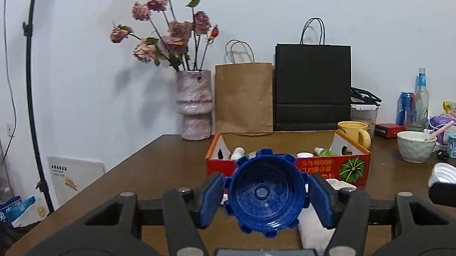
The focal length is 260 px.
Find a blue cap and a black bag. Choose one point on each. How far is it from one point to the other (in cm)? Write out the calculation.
Blue cap: pixel (267, 197), depth ≈ 15.3 cm
Black bag: pixel (312, 74), depth ≈ 84.4 cm
Difference across the image ≈ 23.5 cm
Depth difference = 84.4 - 15.3 = 69.1 cm
Total distance = sqrt(difference across the image^2 + depth difference^2) = sqrt(23.5^2 + 69.1^2) = 73.0 cm
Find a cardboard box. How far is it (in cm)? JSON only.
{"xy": [350, 167], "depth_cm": 50.1}
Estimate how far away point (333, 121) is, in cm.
85.8
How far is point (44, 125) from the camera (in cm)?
98.9
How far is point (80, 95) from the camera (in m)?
0.97
